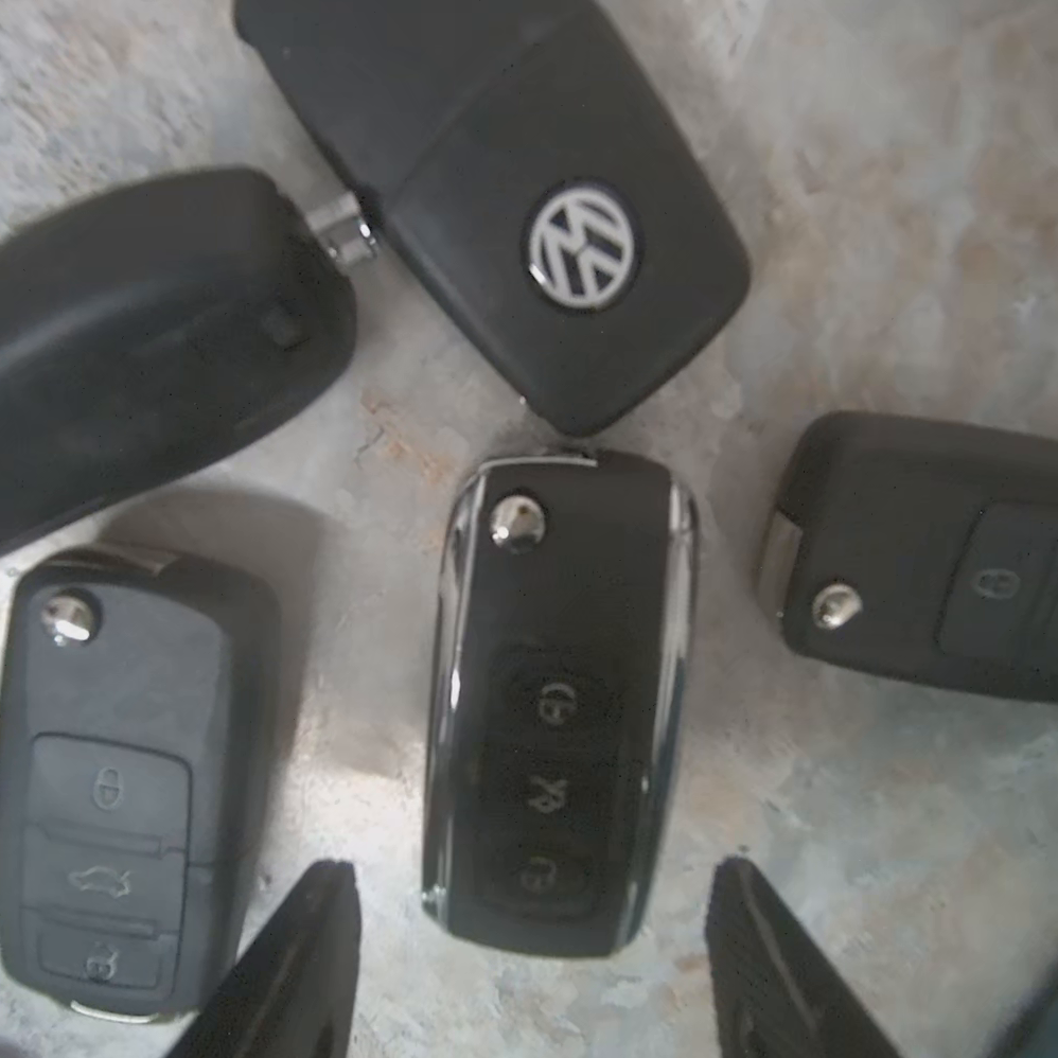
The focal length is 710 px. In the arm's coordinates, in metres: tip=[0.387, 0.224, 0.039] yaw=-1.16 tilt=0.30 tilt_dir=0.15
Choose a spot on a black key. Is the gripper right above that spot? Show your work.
Black key: pixel (118, 779)
Going straight down, the gripper lands at: (528, 868)
Error right in the picture ~ -0.054 m
Error up in the picture ~ 0.013 m
Picture right, in the arm's axes = (cos(yaw), sin(yaw)) = (cos(-1.16), sin(-1.16)) = (0.399, -0.917)
Picture up, in the arm's axes = (-sin(yaw), cos(yaw)) = (0.917, 0.399)
Move = error right * picture right + error up * picture up = -0.054 * (0.399, -0.917) + 0.013 * (0.917, 0.399) = (-0.010, 0.055) m
New position = tip + move = (0.387, 0.224) + (-0.010, 0.055) = (0.377, 0.279) m
Distance to move = sqrt((-0.010)**2 + 0.055**2) = 0.056 m
Lined up (within 0.02 m)? 0.056 >= 0.02, so no
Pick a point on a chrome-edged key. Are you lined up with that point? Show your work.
Chrome-edged key: pixel (557, 700)
Going straight down, the gripper lands at: (528, 868)
Error right in the picture ~ 0.004 m
Error up in the picture ~ 0.023 m
Picture right, in the arm's axes = (cos(yaw), sin(yaw)) = (cos(-1.16), sin(-1.16)) = (0.399, -0.917)
Picture up, in the arm's axes = (-sin(yaw), cos(yaw)) = (0.917, 0.399)
Move = error right * picture right + error up * picture up = 0.004 * (0.399, -0.917) + 0.023 * (0.917, 0.399) = (0.023, 0.006) m
New position = tip + move = (0.387, 0.224) + (0.023, 0.006) = (0.410, 0.230) m
Distance to move = sqrt(0.023**2 + 0.006**2) = 0.024 m
Lined up (within 0.02 m)? 0.024 >= 0.02, so no
